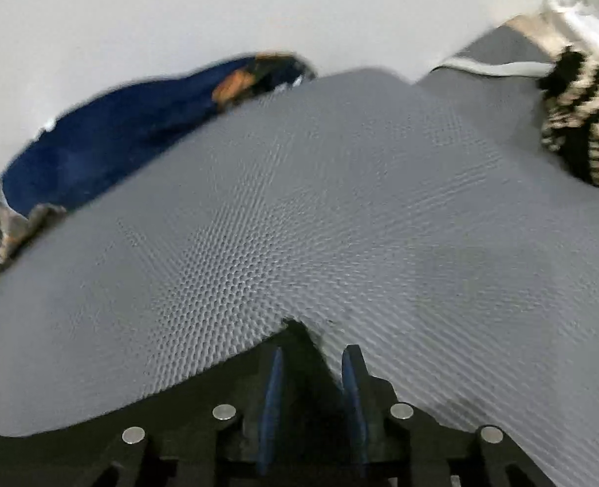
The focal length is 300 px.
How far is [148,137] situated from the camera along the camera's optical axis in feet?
1.070

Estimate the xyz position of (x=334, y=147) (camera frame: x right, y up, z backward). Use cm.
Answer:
(3.1, 8.7, -26.3)

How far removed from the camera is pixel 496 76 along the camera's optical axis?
1.202ft

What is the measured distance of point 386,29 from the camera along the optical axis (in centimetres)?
36.6

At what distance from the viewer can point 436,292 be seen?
0.544ft

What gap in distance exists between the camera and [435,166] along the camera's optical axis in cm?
22.4

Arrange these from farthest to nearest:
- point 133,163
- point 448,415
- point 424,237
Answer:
point 133,163 → point 424,237 → point 448,415

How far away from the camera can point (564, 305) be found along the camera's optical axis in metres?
0.135

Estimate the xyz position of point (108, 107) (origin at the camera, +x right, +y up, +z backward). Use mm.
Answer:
(-251, 187, -315)

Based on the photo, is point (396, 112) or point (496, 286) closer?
point (496, 286)

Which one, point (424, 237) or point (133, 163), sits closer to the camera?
point (424, 237)

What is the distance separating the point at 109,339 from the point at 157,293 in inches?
2.39

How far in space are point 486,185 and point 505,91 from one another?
30.1cm

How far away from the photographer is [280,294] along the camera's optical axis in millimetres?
190

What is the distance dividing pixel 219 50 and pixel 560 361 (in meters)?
0.476

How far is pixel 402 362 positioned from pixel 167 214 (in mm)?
236

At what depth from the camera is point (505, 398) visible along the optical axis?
11.9 centimetres

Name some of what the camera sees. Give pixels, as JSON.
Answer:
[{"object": "pants", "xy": [67, 434]}]
